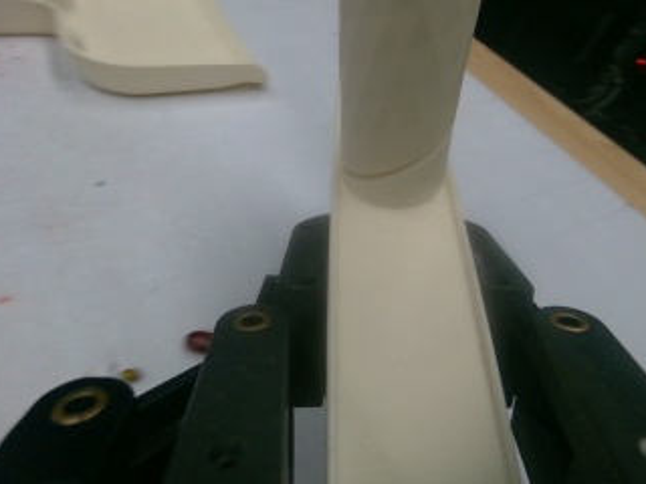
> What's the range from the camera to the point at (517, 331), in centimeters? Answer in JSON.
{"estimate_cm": 7}
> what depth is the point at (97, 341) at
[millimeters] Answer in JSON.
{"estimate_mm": 151}
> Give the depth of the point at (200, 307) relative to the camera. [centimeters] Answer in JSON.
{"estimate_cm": 16}
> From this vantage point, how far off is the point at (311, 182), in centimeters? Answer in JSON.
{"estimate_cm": 22}
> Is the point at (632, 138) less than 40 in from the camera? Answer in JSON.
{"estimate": false}
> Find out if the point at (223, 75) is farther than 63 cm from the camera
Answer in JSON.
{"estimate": false}
